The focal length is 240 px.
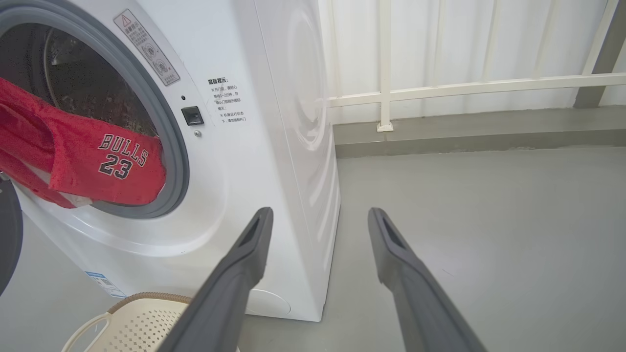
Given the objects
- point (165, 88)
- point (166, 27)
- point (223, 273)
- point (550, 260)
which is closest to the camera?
point (223, 273)

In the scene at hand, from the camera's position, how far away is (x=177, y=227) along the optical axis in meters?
0.444

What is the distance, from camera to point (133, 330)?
52.5 centimetres

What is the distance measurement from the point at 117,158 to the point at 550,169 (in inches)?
50.08

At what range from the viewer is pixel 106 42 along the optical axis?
26.5cm

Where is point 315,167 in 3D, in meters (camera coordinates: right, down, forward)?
(0.006, -0.061, 0.499)

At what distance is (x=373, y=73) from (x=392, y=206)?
67.6 cm

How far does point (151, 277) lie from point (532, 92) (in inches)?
64.70

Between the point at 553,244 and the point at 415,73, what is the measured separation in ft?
2.841

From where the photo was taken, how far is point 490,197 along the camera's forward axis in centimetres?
79.8

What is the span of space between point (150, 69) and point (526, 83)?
1372 mm

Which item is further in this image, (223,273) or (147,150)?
(147,150)

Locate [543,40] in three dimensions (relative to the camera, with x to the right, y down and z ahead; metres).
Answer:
(0.942, -0.642, 0.922)

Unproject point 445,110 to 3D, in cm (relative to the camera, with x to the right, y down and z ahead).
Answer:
(67.7, -44.3, 121.4)

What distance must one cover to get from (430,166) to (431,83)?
41.4cm

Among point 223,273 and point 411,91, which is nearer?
point 223,273

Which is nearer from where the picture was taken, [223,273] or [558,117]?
[223,273]

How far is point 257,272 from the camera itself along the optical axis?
0.290ft

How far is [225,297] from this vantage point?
6.7 centimetres

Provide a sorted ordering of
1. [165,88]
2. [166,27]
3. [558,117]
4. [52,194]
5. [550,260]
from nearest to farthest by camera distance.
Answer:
[166,27] < [165,88] < [52,194] < [550,260] < [558,117]

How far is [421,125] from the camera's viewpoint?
3.881 ft

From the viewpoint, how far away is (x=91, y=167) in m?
0.329

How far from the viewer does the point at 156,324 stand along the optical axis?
550 millimetres
